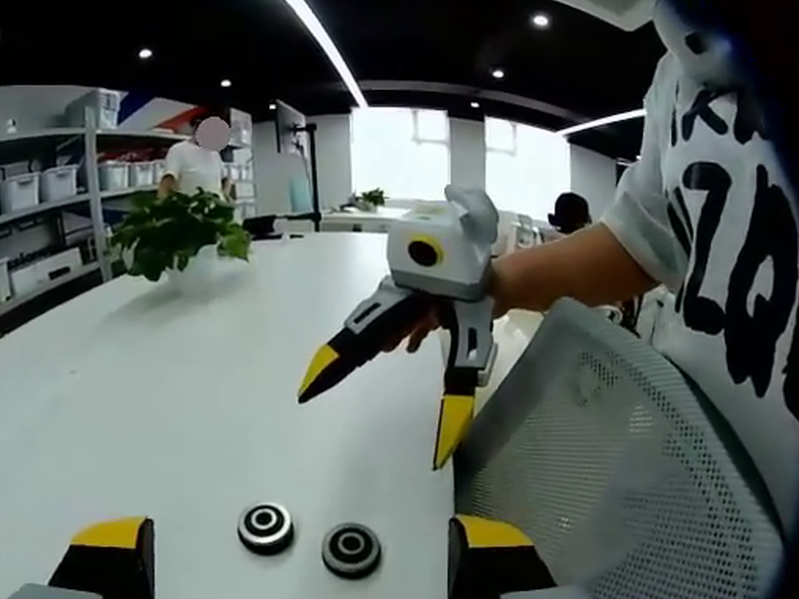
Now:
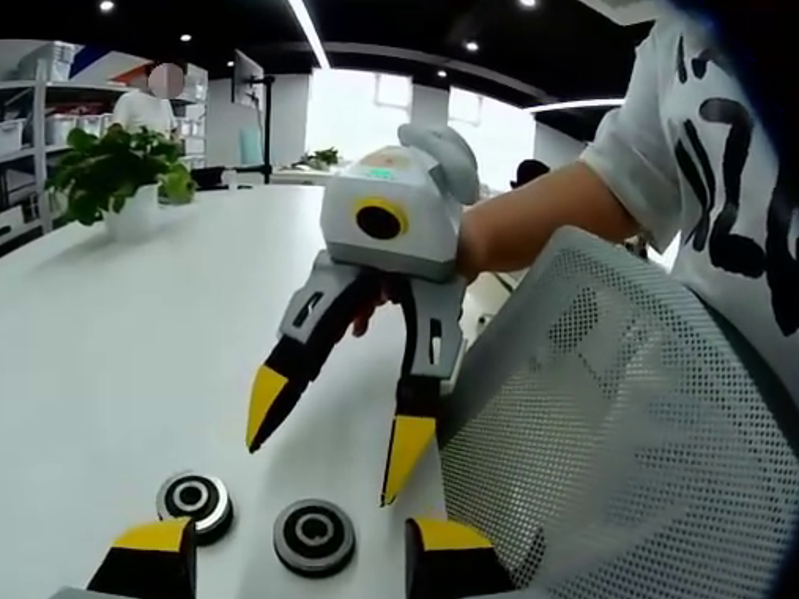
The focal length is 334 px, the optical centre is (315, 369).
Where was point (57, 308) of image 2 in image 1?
[132, 358]
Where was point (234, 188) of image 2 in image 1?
[286, 237]
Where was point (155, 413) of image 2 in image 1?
[230, 454]
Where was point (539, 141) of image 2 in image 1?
[575, 163]
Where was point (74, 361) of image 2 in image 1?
[155, 408]
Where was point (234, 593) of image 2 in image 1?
[290, 589]
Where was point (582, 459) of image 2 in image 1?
[576, 488]
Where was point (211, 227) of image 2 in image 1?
[269, 282]
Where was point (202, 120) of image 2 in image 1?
[250, 164]
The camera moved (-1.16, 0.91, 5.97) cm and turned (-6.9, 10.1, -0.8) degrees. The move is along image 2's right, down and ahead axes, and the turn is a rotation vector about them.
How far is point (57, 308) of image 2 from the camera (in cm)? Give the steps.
In image 1: (132, 358)
Lens distortion: too large to triangulate
Depth by eye ≈ 38.0 cm
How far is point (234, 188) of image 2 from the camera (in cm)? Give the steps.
In image 1: (286, 237)
Lens distortion: too large to triangulate
Depth by eye ≈ 132.9 cm
